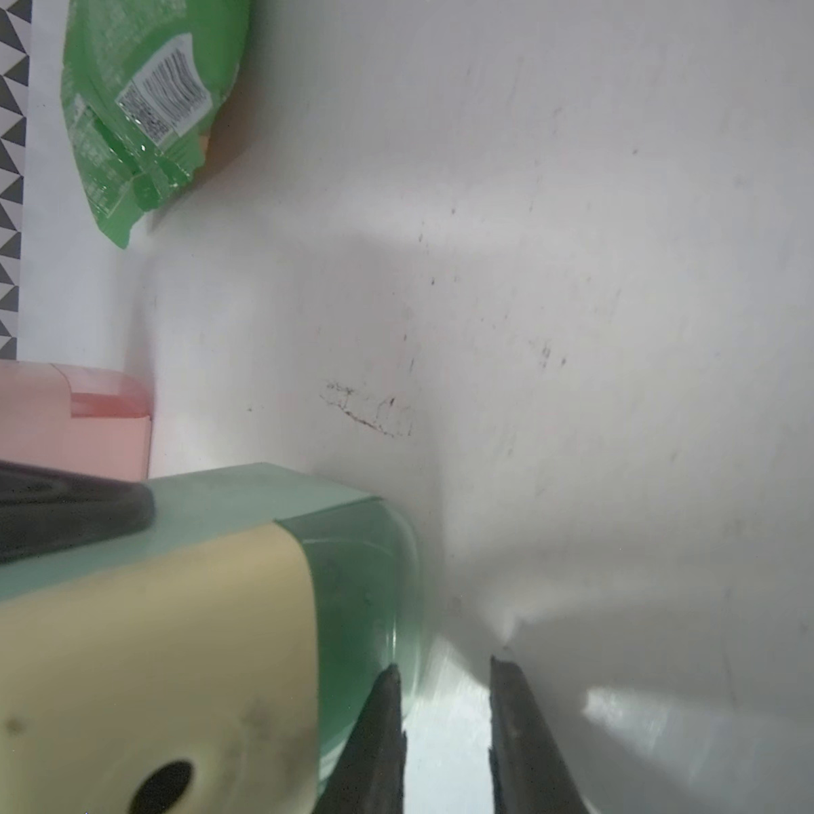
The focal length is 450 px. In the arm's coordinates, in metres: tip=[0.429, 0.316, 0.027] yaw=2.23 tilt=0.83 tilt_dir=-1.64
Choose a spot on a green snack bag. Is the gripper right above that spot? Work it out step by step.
Green snack bag: at (151, 55)
Going straight down, the gripper lands at: (473, 658)
Error right in the image ≈ -0.093 m
Error up in the image ≈ 0.159 m
Image right, in the arm's axes = (cos(yaw), sin(yaw)) = (cos(2.23), sin(2.23)) = (-0.612, 0.790)
Image up, in the arm's axes = (-sin(yaw), cos(yaw)) = (-0.790, -0.612)
Move = error right × image right + error up × image up = -0.093 × (-0.612, 0.790) + 0.159 × (-0.790, -0.612) = (-0.069, -0.171) m
New position = tip + move = (0.429, 0.316) + (-0.069, -0.171) = (0.360, 0.145) m
Distance to move = √((-0.069)² + (-0.171)²) = 0.184 m
Lined up (within 0.02 m)? 0.184 ≥ 0.02, so no
